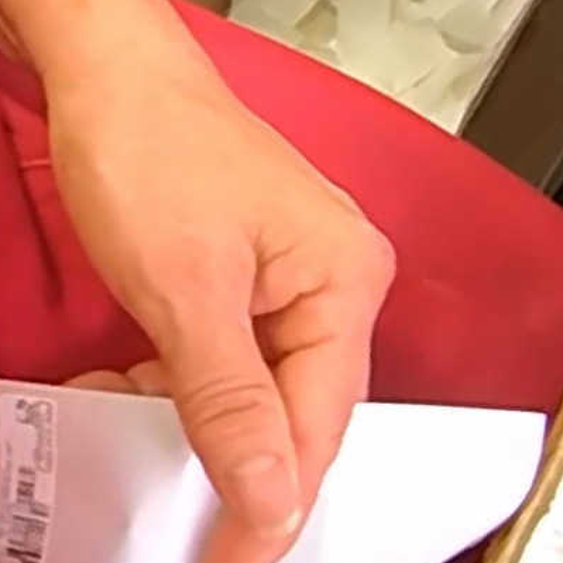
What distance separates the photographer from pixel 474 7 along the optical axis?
3.560 ft

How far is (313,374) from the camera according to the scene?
10.14 inches

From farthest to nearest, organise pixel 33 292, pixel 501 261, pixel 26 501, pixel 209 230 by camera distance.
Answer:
pixel 501 261
pixel 33 292
pixel 26 501
pixel 209 230

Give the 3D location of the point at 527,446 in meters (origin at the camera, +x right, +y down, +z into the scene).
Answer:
(0.063, 0.043, 0.286)

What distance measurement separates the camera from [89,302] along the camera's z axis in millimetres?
317

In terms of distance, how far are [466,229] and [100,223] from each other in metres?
0.18

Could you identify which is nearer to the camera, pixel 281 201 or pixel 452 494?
pixel 281 201

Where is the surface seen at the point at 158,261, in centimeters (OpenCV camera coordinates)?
(-2.6, -0.4, 24.0)

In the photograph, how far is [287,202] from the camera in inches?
9.84

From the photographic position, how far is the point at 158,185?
0.803 feet

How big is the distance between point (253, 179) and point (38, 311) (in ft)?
0.29

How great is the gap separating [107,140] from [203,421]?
65 millimetres

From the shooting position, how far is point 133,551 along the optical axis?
26.0cm

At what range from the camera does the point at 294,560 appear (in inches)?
10.95

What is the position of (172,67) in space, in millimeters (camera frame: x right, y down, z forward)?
(-25, -49, 259)

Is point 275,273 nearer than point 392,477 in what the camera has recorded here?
Yes

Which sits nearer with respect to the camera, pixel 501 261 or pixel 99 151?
pixel 99 151

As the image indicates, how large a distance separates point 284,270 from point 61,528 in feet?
0.28

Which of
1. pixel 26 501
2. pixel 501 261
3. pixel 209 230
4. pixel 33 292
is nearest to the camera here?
pixel 209 230

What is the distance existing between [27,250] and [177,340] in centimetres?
9.1

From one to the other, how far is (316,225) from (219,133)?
3.0 cm

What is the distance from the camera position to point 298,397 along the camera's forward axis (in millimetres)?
257

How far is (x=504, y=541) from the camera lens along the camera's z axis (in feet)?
0.98
